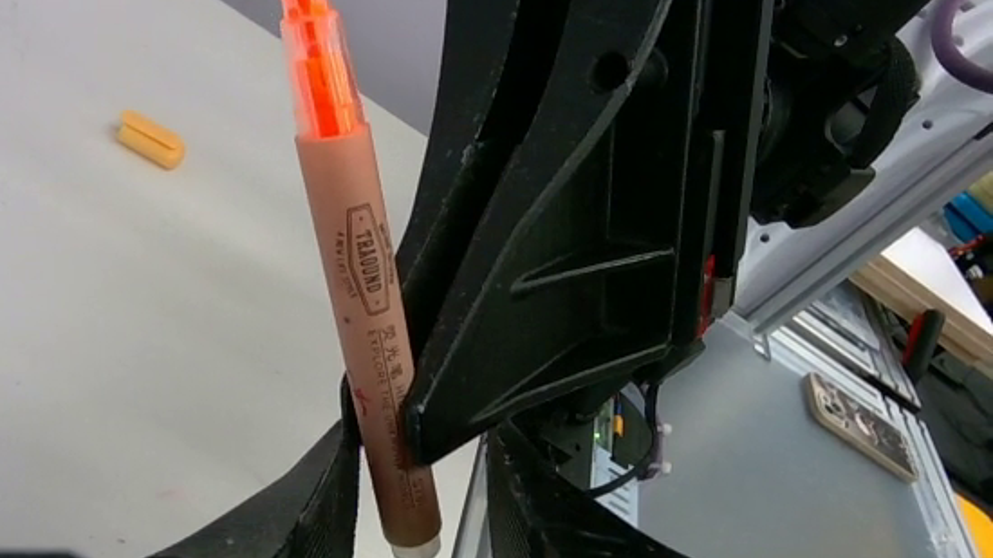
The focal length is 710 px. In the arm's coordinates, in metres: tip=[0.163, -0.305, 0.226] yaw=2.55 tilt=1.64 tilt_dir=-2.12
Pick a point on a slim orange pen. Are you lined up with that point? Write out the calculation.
Slim orange pen: pixel (336, 150)
Spot straight below the gripper: (417, 431)
Gap right in the image: about -0.041 m
Gap up in the image: about -0.003 m
Image right, in the arm's axes = (cos(yaw), sin(yaw)) = (cos(2.55), sin(2.55)) = (-0.830, 0.558)
Image up, in the arm's axes = (-sin(yaw), cos(yaw)) = (-0.558, -0.830)
Move = gap right * image right + gap up * image up = -0.041 * (-0.830, 0.558) + (-0.003) * (-0.558, -0.830) = (0.036, -0.020) m
Target = tip + move = (0.163, -0.305) + (0.036, -0.020) = (0.199, -0.325) m
Distance to move = sqrt(0.036^2 + (-0.020)^2) = 0.041 m
Lined up (within 0.02 m)? 0.041 >= 0.02, so no
